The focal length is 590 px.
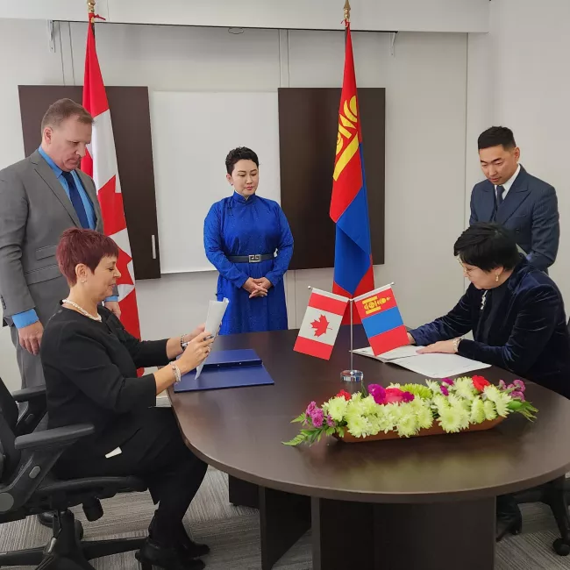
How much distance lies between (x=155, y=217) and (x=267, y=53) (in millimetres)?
1447

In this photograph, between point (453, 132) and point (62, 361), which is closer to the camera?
point (62, 361)

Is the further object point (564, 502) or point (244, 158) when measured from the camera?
point (244, 158)

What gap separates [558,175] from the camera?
380 centimetres

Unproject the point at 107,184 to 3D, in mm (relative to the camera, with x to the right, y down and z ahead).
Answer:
(-1148, -649, 3812)

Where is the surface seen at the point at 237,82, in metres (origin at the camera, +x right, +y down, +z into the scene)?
(-0.34, -1.46, 4.25)

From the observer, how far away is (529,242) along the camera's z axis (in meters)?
3.15

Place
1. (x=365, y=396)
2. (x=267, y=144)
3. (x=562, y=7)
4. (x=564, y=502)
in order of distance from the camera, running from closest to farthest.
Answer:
(x=365, y=396) → (x=564, y=502) → (x=562, y=7) → (x=267, y=144)

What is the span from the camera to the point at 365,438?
1.51 meters

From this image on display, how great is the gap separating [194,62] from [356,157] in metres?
1.33

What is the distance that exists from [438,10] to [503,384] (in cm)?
360

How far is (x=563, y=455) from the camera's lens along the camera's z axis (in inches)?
55.9

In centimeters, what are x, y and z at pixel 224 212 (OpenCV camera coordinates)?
(-37, -44, 361)

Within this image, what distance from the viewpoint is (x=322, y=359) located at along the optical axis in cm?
233

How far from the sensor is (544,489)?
2418 mm

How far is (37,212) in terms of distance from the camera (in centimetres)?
260

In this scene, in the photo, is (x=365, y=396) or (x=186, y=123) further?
(x=186, y=123)

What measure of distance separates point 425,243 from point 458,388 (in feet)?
11.1

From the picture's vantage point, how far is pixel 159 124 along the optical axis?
13.6 feet

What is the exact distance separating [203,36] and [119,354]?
115 inches

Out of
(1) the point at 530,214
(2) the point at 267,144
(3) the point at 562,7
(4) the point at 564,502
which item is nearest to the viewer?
(4) the point at 564,502

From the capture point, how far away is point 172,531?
6.91 feet

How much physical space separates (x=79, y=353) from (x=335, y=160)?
9.59 feet
